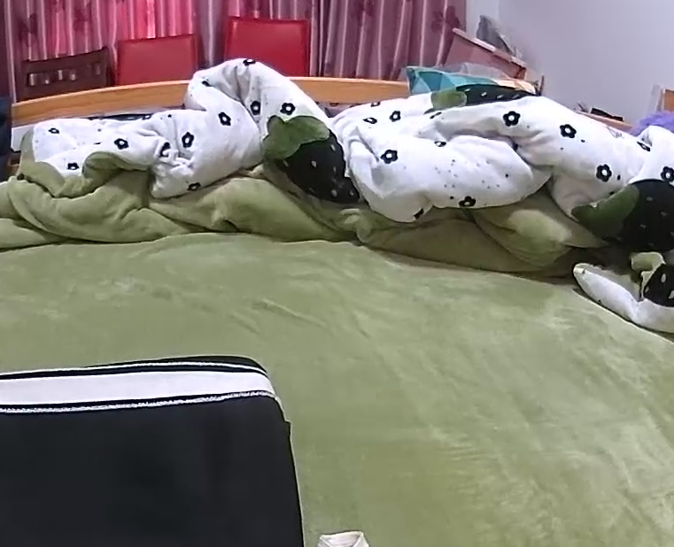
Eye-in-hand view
| which nearer pixel [500, 242] vs pixel [572, 7] | pixel [500, 242] |
| distance between pixel [500, 242] and pixel [595, 67] (inches) | 55 |
| less depth (pixel [59, 406] vs pixel [320, 396]) | pixel [59, 406] |
| lens-to-pixel [595, 67] distance (inches) | 71 |
